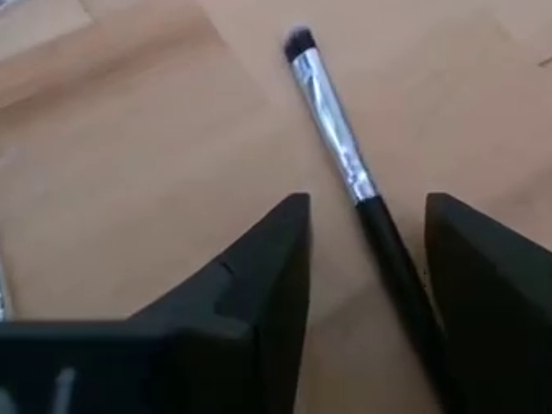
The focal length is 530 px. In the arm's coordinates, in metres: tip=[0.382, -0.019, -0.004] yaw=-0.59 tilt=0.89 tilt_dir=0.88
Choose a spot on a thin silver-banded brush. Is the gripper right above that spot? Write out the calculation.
Thin silver-banded brush: pixel (345, 166)
Where the gripper would land: (371, 223)
Error right in the picture: about -0.005 m
Error up in the picture: about 0.013 m
Picture right, in the arm's axes = (cos(yaw), sin(yaw)) = (cos(-0.59), sin(-0.59)) = (0.831, -0.556)
Picture up, in the arm's axes = (-sin(yaw), cos(yaw)) = (0.556, 0.831)
Move = error right * picture right + error up * picture up = -0.005 * (0.831, -0.556) + 0.013 * (0.556, 0.831) = (0.003, 0.014) m
Goal = tip + move = (0.382, -0.019) + (0.003, 0.014) = (0.385, -0.005) m
Length of the move = sqrt(0.003^2 + 0.014^2) = 0.014 m
Lined up (within 0.02 m)? 0.014 < 0.02, so yes
